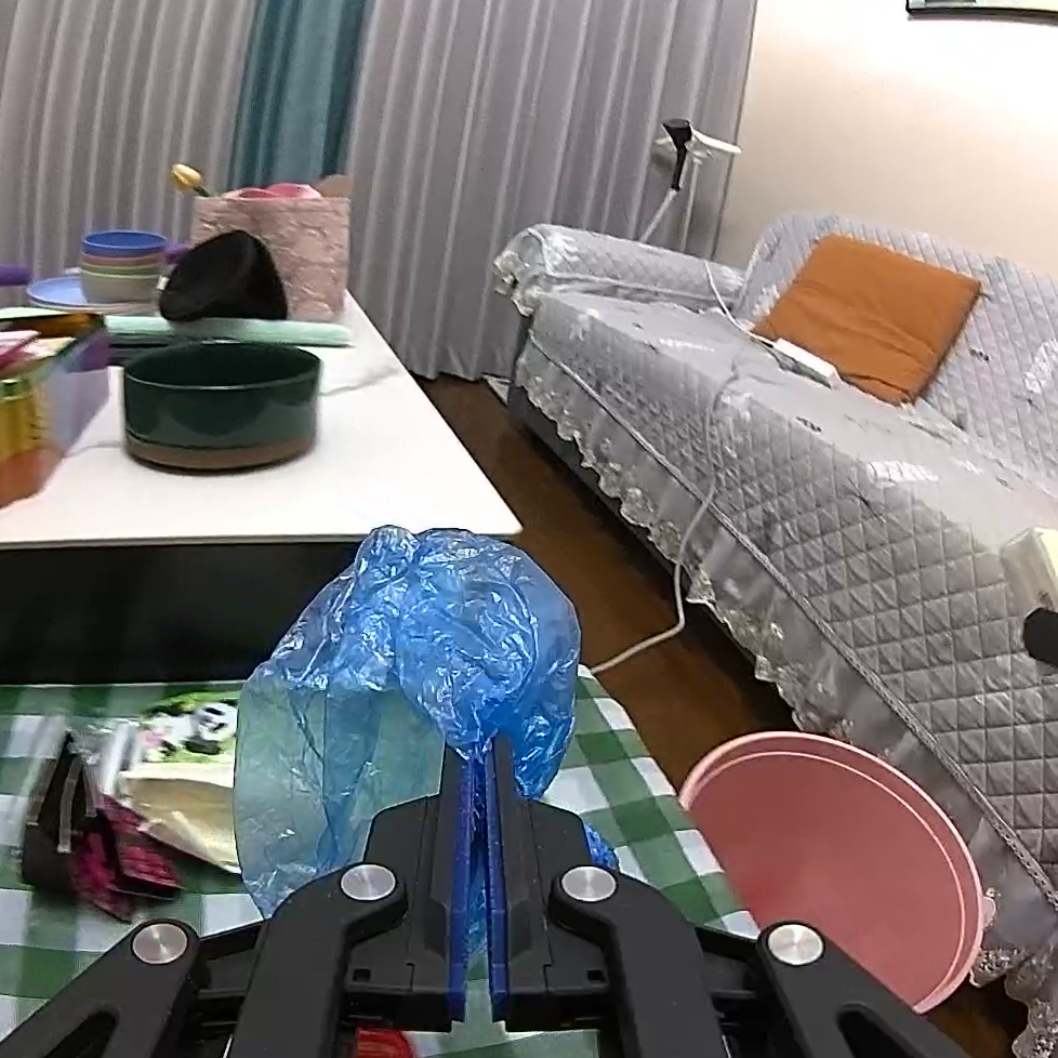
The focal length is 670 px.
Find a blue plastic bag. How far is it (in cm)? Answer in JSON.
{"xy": [439, 638], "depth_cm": 13.6}
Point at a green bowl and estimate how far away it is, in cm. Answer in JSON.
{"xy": [217, 405], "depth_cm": 37.2}
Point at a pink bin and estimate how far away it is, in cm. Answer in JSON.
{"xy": [818, 834], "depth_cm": 48.0}
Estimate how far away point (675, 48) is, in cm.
172.4
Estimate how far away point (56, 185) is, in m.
1.461
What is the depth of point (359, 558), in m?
0.156
